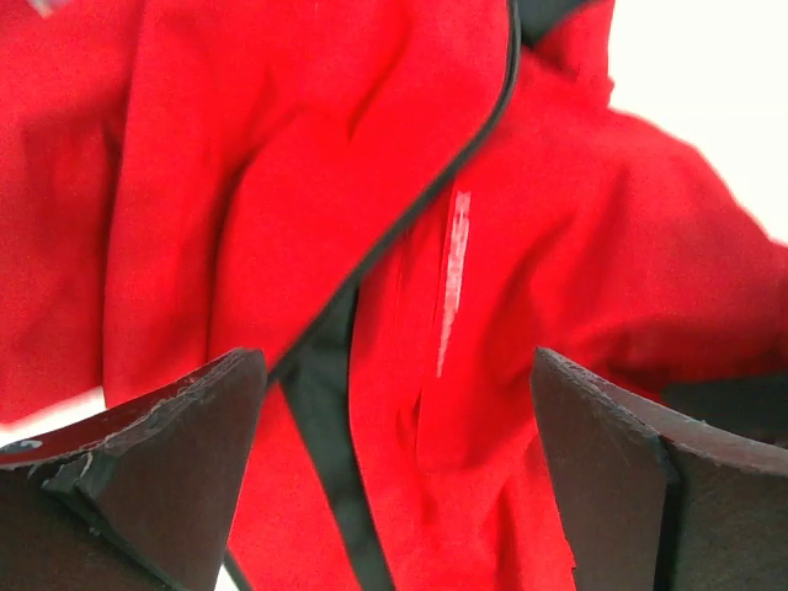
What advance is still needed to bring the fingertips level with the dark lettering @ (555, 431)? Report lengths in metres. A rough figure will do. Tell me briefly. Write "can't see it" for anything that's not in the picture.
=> can't see it
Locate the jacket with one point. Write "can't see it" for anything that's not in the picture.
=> (591, 309)
